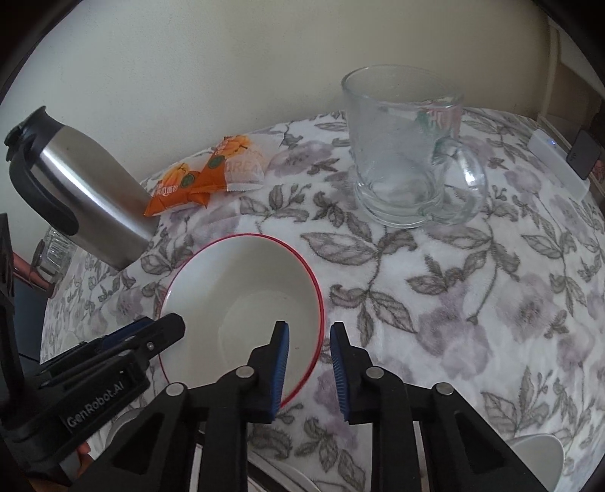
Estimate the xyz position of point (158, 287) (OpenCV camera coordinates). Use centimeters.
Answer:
(-16.6, 2.3, 22.2)

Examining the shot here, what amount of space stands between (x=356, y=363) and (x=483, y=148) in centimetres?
29.4

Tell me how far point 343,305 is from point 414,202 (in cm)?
9.7

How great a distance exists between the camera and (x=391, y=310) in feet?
0.52

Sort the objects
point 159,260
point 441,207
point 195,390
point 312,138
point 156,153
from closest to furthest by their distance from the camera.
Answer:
point 195,390
point 441,207
point 159,260
point 312,138
point 156,153

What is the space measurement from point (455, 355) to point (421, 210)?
0.374 feet

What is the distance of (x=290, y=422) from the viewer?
0.14 metres

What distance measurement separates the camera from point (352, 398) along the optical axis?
69 mm

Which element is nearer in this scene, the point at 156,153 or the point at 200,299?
the point at 200,299

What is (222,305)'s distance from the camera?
0.559 ft

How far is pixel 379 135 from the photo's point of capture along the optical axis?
0.12 metres

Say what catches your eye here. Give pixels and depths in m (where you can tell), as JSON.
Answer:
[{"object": "steel thermos jug", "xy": [87, 189]}, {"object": "glass mug", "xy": [408, 159]}, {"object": "white cup", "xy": [540, 458]}, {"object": "red-rimmed bowl", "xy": [242, 303], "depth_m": 0.175}]

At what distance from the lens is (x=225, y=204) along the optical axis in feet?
0.79

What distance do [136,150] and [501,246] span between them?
0.58 metres

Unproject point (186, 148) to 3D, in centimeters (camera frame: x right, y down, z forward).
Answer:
(-22.5, -22.2, 35.4)

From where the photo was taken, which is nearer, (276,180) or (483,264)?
(483,264)

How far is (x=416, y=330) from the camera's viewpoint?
0.484 ft

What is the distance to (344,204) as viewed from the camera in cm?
20.5
